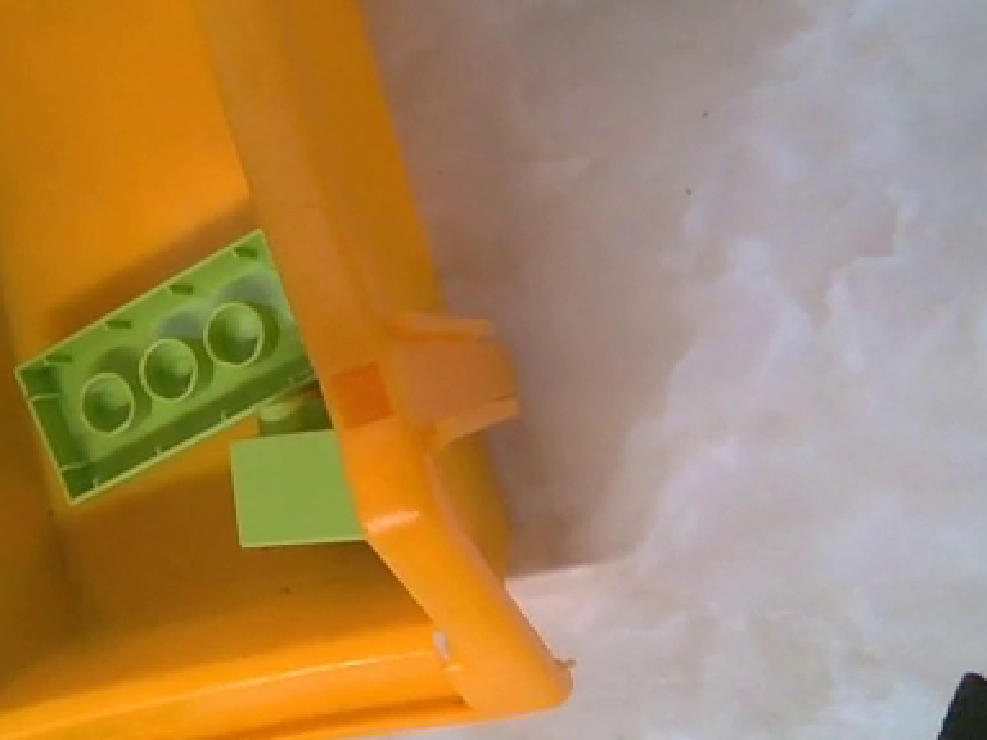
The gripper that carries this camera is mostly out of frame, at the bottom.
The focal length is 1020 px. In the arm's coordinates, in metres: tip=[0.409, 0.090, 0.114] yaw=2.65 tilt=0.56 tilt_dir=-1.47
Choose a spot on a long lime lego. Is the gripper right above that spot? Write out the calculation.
Long lime lego: at (160, 368)
Where the gripper would land: (628, 538)
Error right in the picture ≈ -0.092 m
Error up in the picture ≈ 0.032 m
Picture right, in the arm's axes = (cos(yaw), sin(yaw)) = (cos(2.65), sin(2.65)) = (-0.882, 0.472)
Picture up, in the arm's axes = (-sin(yaw), cos(yaw)) = (-0.472, -0.882)
Move = error right * picture right + error up * picture up = -0.092 * (-0.882, 0.472) + 0.032 * (-0.472, -0.882) = (0.066, -0.072) m
Goal = tip + move = (0.409, 0.090) + (0.066, -0.072) = (0.475, 0.018) m
Length of the move = sqrt(0.066^2 + (-0.072)^2) = 0.098 m
Lined up (within 0.02 m)? 0.098 >= 0.02, so no
